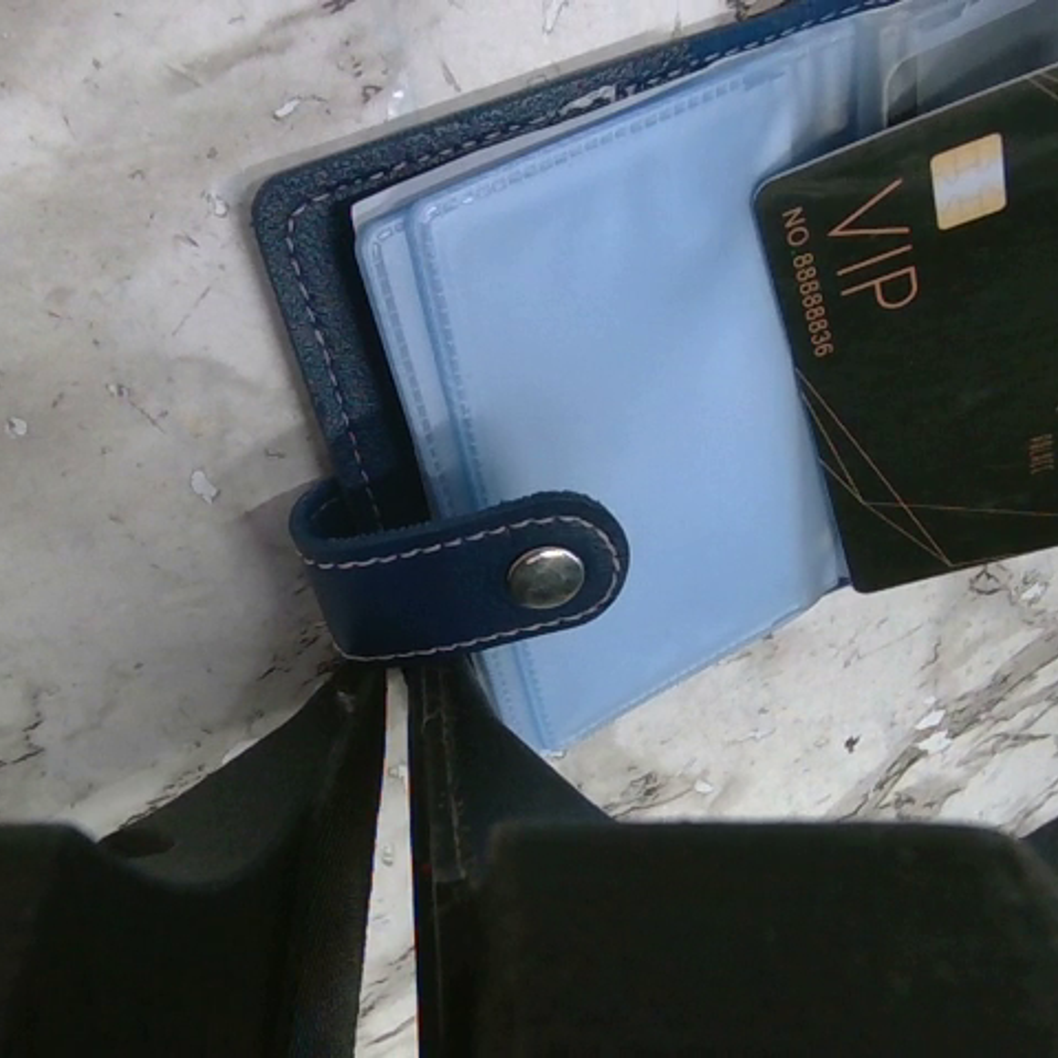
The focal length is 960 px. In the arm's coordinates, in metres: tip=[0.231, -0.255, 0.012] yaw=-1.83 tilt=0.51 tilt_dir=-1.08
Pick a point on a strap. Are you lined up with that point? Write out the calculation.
Strap: pixel (413, 585)
Going straight down, the gripper lands at: (392, 649)
Error right in the image ≈ -0.005 m (as if seen from straight overhead; perspective puts the point's pixel right of the landing spot)
Error up in the image ≈ 0.028 m
Image right, in the arm's axes = (cos(yaw), sin(yaw)) = (cos(-1.83), sin(-1.83)) = (-0.256, -0.967)
Image up, in the arm's axes = (-sin(yaw), cos(yaw)) = (0.967, -0.256)
Move = error right × image right + error up × image up = -0.005 × (-0.256, -0.967) + 0.028 × (0.967, -0.256) = (0.028, -0.002) m
Goal = tip + move = (0.231, -0.255) + (0.028, -0.002) = (0.259, -0.257) m
Distance to move = √(0.028² + (-0.002)²) = 0.028 m
Lined up (within 0.02 m)? 0.028 ≥ 0.02, so no
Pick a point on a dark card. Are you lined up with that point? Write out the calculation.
Dark card: pixel (990, 329)
Going straight down, the gripper lands at: (392, 649)
Error right in the image ≈ 0.085 m
Error up in the image ≈ 0.049 m
Image right, in the arm's axes = (cos(yaw), sin(yaw)) = (cos(-1.83), sin(-1.83)) = (-0.256, -0.967)
Image up, in the arm's axes = (-sin(yaw), cos(yaw)) = (0.967, -0.256)
Move = error right × image right + error up × image up = 0.085 × (-0.256, -0.967) + 0.049 × (0.967, -0.256) = (0.026, -0.095) m
Goal = tip + move = (0.231, -0.255) + (0.026, -0.095) = (0.257, -0.350) m
Distance to move = √(0.026² + (-0.095)²) = 0.098 m
Lined up (within 0.02 m)? 0.098 ≥ 0.02, so no
